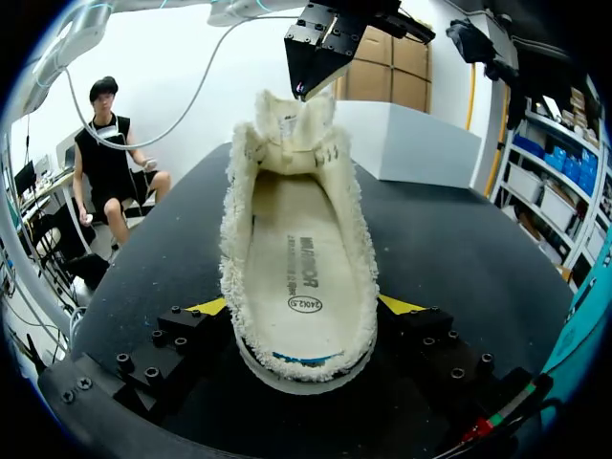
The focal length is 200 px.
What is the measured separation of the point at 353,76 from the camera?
1062 millimetres

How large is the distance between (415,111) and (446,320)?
34.6cm

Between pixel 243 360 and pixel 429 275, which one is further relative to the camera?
pixel 429 275

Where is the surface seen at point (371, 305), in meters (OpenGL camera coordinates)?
(0.029, -0.036, -0.085)

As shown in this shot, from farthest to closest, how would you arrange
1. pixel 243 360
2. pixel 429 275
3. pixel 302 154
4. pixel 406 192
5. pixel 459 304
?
pixel 406 192, pixel 302 154, pixel 429 275, pixel 459 304, pixel 243 360

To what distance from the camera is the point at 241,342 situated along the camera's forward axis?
0.222 feet

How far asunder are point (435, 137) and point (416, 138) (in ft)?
0.164

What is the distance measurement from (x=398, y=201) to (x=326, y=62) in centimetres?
23.0

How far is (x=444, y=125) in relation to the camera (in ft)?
0.960

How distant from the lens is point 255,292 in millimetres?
98

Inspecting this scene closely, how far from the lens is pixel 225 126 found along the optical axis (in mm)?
1266

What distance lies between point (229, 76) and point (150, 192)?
0.971 metres

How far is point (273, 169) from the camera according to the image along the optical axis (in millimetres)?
189

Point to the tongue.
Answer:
(286,119)

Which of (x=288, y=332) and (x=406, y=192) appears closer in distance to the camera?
(x=288, y=332)

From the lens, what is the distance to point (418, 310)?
0.080 metres

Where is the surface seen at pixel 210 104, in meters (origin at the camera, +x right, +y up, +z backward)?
(-0.704, 0.890, -1.150)

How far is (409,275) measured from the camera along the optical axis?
15.6cm
